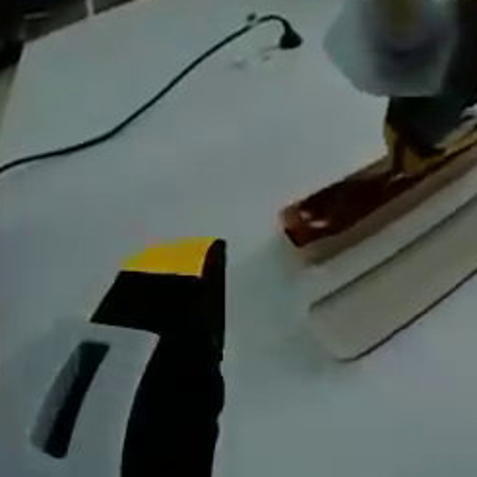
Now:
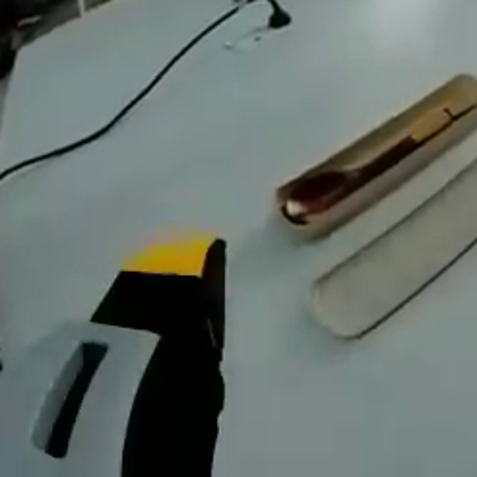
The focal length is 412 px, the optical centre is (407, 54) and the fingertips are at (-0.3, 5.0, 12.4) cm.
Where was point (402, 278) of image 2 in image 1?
[402, 304]
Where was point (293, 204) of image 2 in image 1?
[296, 223]
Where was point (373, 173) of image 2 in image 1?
[377, 201]
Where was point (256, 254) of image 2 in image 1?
[258, 272]
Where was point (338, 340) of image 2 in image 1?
[336, 361]
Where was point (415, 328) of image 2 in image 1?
[413, 353]
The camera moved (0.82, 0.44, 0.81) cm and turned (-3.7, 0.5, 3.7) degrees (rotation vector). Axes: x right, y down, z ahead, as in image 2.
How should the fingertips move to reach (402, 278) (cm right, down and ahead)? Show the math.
Same point in image 1: (402, 304)
Lens distortion: too large to triangulate
Depth by eye ≈ 26.7 cm
Right of the camera ≈ -0.3 cm
Down from the camera ≈ 16.3 cm
Offset = (right, down, depth) − fingertips = (-0.3, 16.3, 26.7) − (-0.3, 5.0, 12.4) = (0.0, 11.3, 14.3) cm
Between the fingers? no
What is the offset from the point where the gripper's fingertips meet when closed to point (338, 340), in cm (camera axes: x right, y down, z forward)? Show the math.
Same point in image 1: (336, 361)
Lens distortion: too large to triangulate
Depth by eye ≈ 22.7 cm
Right of the camera ≈ -4.7 cm
Down from the camera ≈ 19.4 cm
Offset = (right, down, depth) − fingertips = (-4.7, 19.4, 22.7) − (-0.3, 5.0, 12.4) = (-4.4, 14.4, 10.3) cm
Between the fingers? no
